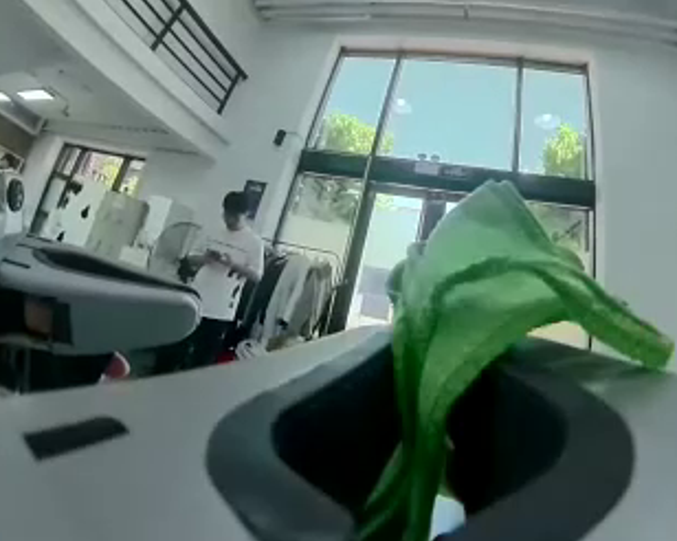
[INFO] the spot at 420,49 distance from viewpoint: 357 centimetres
[INFO] sensor-to-spot at 627,284 distance: 237 centimetres
[INFO] viewer distance to the spot at 135,234: 386 centimetres
